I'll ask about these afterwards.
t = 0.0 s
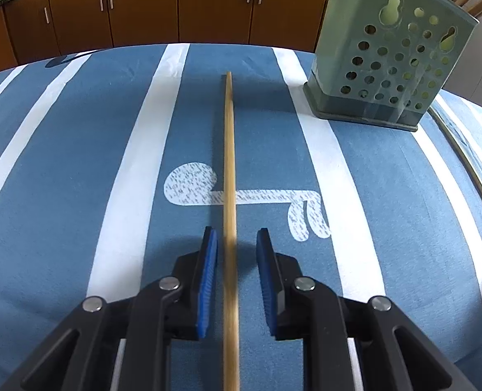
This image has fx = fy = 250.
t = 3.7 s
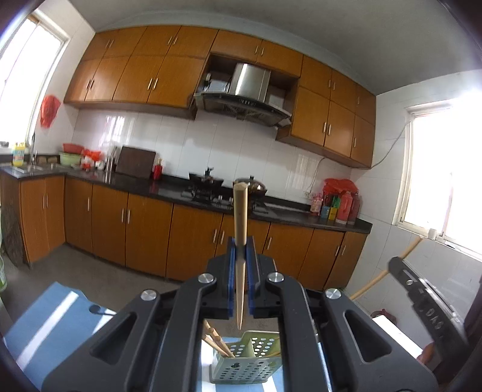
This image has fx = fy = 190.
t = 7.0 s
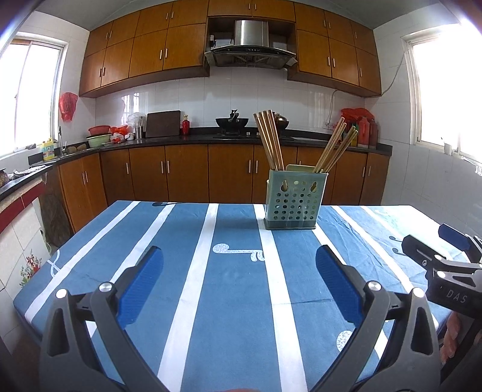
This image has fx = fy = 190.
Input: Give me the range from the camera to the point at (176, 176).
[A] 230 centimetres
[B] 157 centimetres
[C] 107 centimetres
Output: [B]
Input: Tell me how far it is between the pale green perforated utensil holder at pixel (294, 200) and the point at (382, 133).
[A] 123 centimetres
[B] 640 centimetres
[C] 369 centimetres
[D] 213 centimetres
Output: [D]
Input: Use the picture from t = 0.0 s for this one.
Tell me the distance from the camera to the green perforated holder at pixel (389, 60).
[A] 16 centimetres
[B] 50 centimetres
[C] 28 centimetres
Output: [A]
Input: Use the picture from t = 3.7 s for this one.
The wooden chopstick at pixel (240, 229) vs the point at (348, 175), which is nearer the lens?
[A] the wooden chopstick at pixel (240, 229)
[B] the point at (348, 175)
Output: [A]
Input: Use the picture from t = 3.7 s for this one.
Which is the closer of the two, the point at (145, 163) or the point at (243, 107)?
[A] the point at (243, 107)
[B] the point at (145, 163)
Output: [A]
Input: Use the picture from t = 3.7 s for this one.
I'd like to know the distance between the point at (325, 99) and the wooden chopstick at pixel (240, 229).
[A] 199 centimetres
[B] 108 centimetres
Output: [A]
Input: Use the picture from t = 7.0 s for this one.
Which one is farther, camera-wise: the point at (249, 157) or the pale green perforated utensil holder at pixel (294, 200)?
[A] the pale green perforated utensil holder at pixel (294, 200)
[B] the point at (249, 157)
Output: [B]
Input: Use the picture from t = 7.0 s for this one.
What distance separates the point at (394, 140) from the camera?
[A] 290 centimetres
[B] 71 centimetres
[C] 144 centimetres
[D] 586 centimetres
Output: [C]
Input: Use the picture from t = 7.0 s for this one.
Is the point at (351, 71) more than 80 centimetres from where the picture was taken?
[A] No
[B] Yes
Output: [B]
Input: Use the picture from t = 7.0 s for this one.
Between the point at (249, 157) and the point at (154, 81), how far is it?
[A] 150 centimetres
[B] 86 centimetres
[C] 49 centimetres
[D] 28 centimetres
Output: [A]
